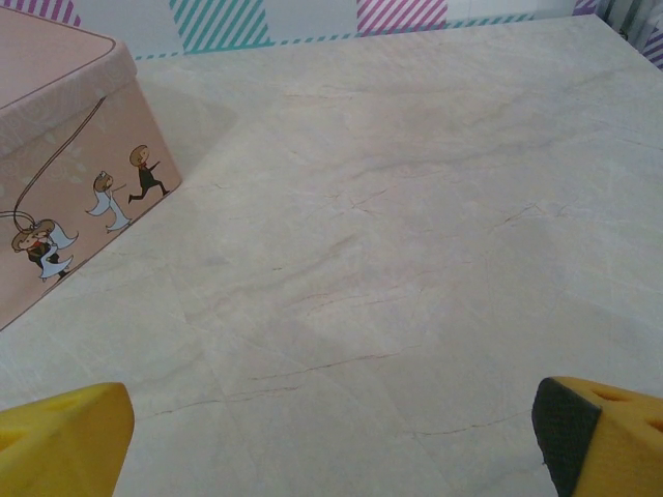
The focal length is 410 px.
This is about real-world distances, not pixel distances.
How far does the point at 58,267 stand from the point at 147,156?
75 mm

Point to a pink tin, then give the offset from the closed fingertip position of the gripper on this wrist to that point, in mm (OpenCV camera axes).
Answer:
[62, 155], offset (-125, -79, 96)

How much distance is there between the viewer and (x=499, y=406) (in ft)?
0.522

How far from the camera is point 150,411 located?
0.551ft

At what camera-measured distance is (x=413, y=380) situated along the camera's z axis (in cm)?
16.8

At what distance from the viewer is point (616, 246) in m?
0.204

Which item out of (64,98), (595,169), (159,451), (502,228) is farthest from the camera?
(595,169)

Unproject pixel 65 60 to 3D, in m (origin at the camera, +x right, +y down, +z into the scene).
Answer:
(-0.121, -0.088, 0.187)

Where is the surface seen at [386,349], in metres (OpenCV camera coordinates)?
(0.026, 0.044, 0.178)

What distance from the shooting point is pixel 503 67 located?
1.060 feet

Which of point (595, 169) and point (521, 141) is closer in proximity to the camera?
point (595, 169)

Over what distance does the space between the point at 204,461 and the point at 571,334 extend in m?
0.161

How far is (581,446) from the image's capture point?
0.077m

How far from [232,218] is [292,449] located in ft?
0.433

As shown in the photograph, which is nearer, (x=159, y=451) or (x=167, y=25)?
(x=159, y=451)

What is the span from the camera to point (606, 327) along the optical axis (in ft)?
0.580

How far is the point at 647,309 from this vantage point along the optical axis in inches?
7.11

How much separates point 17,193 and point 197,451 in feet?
0.450
